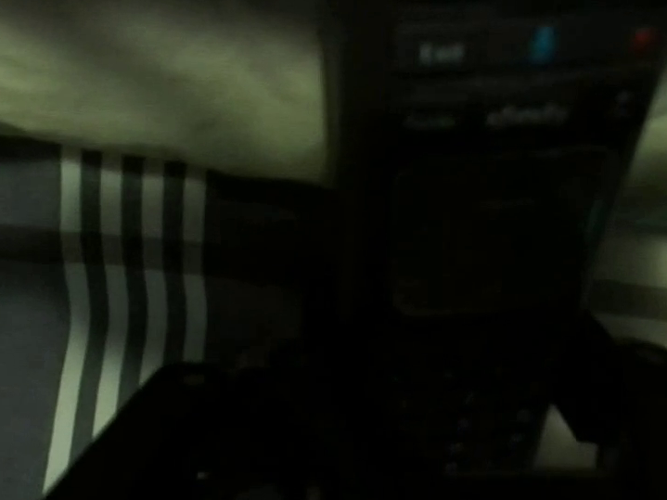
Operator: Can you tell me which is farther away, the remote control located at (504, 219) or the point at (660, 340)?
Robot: I'd go with the point at (660, 340).
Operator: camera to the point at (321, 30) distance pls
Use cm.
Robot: The depth is 11.0 cm.
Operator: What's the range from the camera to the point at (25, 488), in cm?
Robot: Depth: 17.3 cm.
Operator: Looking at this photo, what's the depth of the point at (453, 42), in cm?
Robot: Roughly 7.9 cm from the viewpoint.
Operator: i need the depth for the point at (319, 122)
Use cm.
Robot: Maybe 12.5 cm.
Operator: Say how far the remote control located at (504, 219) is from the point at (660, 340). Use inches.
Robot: 3.8 in
